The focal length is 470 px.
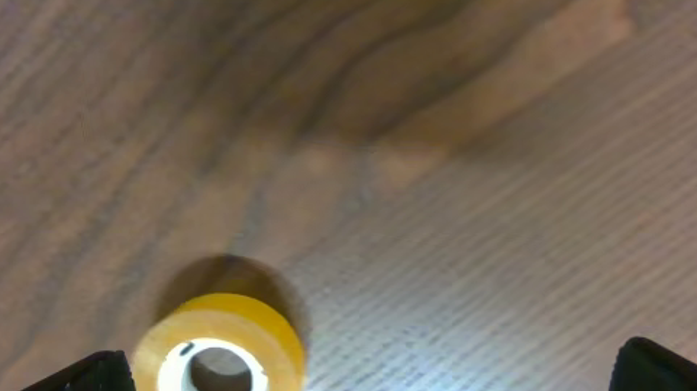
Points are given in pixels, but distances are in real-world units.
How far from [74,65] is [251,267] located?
9.1 cm

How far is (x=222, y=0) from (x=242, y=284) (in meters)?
0.10

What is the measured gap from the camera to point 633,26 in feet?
0.50

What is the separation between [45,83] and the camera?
162mm

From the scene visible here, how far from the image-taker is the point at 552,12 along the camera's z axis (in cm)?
15.4

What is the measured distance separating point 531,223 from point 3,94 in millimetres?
186

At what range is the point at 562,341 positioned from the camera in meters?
0.16

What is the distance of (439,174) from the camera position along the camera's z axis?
0.16 m

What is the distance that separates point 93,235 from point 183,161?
42 millimetres

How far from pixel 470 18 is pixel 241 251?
0.11m

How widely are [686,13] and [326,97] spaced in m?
0.12

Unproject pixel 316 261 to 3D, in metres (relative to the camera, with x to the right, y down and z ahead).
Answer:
(-0.011, 0.023, 0.162)

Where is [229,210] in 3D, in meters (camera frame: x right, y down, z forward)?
(-0.041, 0.005, 0.162)

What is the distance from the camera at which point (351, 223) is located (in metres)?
0.16

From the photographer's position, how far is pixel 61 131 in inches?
6.42

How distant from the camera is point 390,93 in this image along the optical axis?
0.517ft

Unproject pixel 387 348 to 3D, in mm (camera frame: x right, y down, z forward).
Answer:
(14, 54, 163)

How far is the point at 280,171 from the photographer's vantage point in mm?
161
